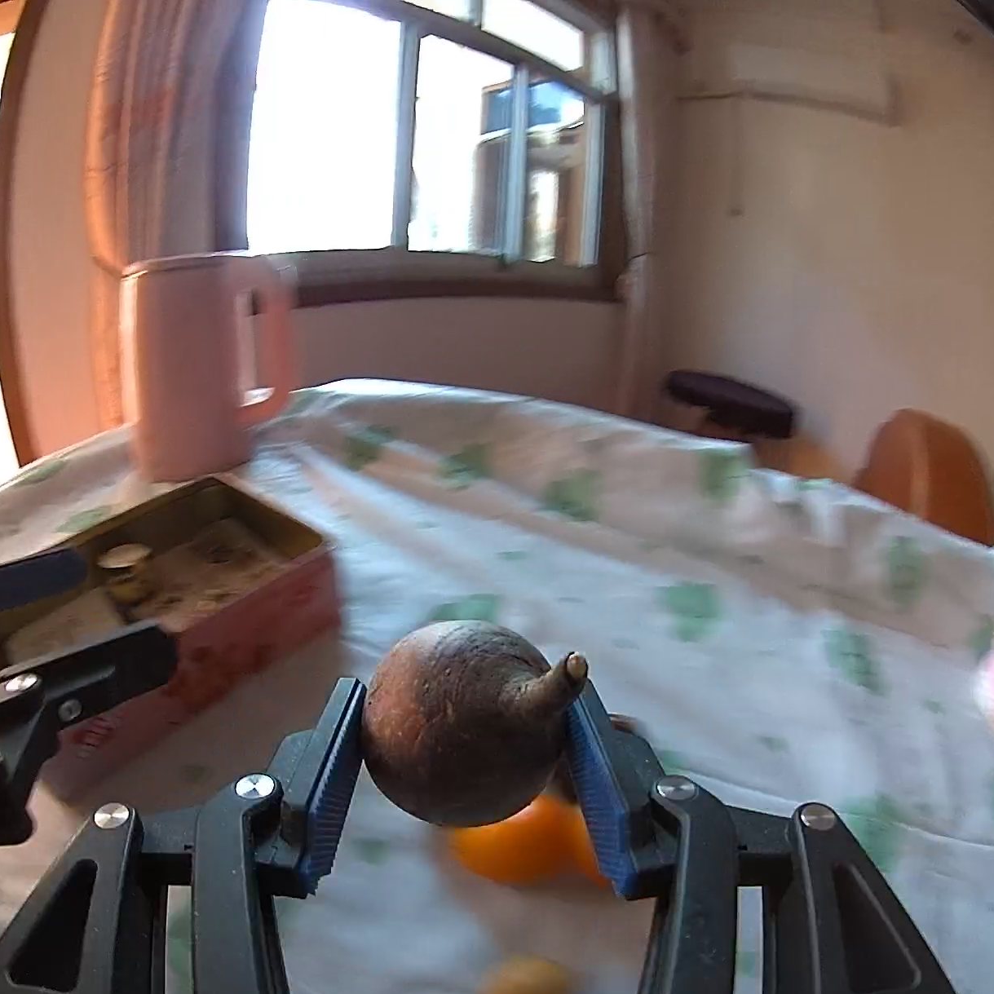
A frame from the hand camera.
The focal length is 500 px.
**Which is the more faraway one, the round brown fruit at (455,733) or the worktop at (536,521)?**
As for the round brown fruit at (455,733) and the worktop at (536,521), the farther away is the worktop.

**how wide the round brown fruit at (455,733) is?**
The estimated width of the round brown fruit at (455,733) is 44 mm.

